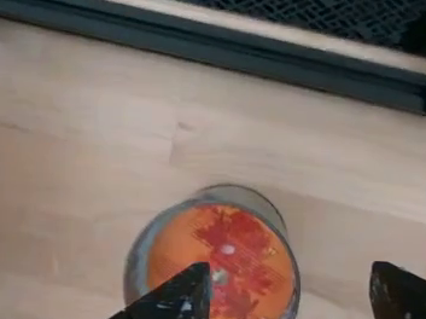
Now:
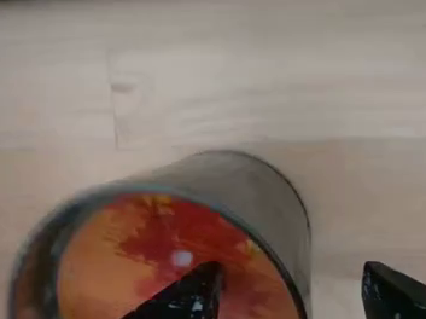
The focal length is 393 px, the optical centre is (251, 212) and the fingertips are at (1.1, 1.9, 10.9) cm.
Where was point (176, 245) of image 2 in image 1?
[227, 241]
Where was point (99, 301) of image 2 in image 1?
[173, 262]
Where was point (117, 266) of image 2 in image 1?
[190, 244]
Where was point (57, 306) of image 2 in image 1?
[143, 260]
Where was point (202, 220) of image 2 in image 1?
[246, 230]
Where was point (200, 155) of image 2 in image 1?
[231, 186]
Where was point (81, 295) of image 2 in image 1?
[163, 256]
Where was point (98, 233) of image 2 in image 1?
[185, 221]
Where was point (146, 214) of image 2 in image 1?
[216, 218]
